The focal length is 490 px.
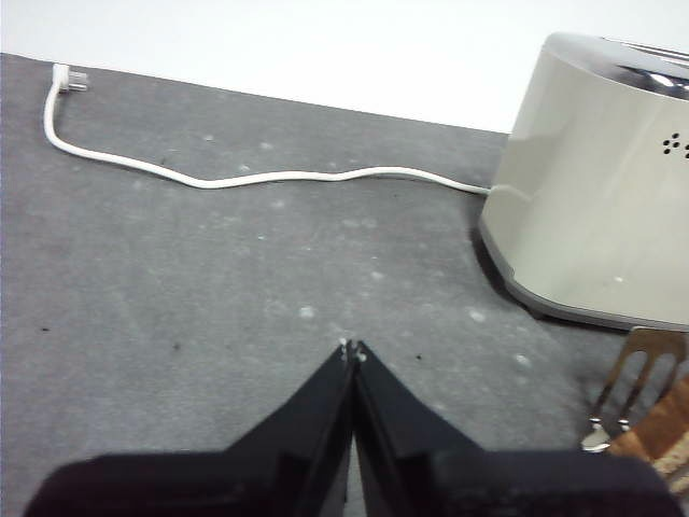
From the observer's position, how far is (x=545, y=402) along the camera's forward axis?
297mm

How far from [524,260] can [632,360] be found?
102mm

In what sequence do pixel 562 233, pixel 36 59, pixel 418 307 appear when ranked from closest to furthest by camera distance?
pixel 562 233, pixel 418 307, pixel 36 59

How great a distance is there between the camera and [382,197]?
1.646 feet

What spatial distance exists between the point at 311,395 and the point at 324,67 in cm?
68.6

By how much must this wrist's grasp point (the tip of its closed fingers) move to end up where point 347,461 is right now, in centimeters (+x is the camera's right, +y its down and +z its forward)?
(-0.1, 2.1, -1.7)

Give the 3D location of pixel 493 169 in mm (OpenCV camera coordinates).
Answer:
(180, -115, 627)

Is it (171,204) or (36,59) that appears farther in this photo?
(36,59)

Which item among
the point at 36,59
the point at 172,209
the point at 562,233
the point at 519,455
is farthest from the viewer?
the point at 36,59

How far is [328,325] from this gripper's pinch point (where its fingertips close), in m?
0.190

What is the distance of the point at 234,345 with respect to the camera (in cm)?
29.3

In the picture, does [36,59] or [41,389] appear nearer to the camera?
[41,389]

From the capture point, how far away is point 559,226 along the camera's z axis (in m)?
0.326

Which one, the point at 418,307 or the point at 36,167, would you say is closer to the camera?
the point at 418,307

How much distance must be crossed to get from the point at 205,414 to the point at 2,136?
39.4 centimetres

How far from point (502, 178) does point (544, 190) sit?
71 mm

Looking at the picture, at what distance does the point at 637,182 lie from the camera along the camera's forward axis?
0.961 ft

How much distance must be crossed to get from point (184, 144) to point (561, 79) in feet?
1.230

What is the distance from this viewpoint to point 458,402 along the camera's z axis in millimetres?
284

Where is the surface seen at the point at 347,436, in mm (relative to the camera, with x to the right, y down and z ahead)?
(-1, 41, 113)

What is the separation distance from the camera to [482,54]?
72.1 cm

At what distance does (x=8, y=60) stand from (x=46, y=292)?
1.723ft

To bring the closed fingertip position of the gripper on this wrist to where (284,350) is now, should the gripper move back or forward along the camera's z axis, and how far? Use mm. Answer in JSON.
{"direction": "forward", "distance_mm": 163}

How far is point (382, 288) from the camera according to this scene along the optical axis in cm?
36.7

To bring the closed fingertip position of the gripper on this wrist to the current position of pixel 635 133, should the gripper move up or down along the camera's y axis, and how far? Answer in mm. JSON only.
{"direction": "up", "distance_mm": 99}

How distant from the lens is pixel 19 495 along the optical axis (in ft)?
0.659

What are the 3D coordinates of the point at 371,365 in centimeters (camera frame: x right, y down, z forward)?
(0.4, 2.5, 11.4)
